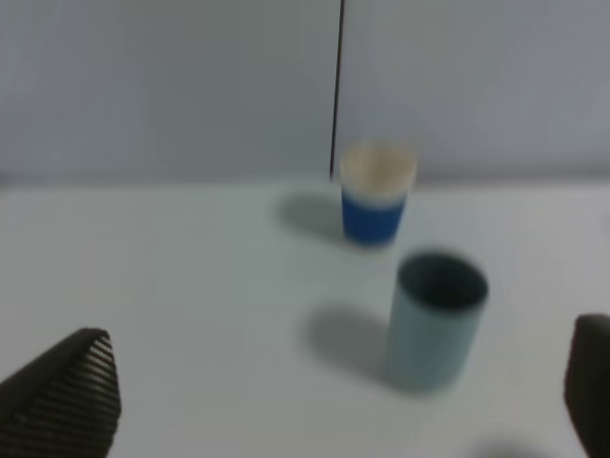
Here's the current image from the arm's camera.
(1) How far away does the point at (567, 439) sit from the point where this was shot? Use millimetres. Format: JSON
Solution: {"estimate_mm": 368}
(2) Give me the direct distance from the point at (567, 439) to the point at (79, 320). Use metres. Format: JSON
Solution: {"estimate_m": 0.337}
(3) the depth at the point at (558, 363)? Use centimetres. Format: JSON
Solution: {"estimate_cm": 40.8}
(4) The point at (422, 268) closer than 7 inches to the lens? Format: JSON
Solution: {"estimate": false}
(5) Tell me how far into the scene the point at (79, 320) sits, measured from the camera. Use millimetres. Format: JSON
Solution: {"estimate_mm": 419}
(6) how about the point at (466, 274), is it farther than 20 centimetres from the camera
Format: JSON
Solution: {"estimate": true}
